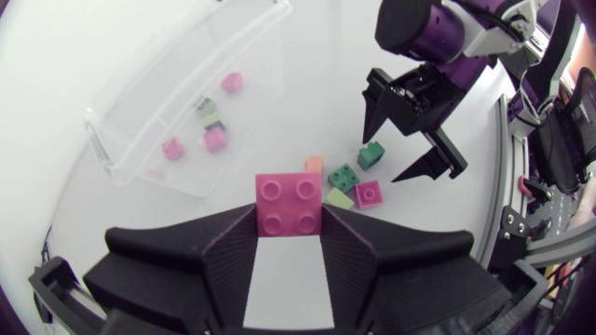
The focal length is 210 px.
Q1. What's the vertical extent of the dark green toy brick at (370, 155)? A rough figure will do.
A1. about 3 cm

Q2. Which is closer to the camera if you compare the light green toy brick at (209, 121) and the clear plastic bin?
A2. the light green toy brick

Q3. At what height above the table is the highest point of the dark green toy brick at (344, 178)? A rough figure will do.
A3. about 2 cm

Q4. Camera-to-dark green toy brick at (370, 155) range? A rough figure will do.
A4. about 26 cm

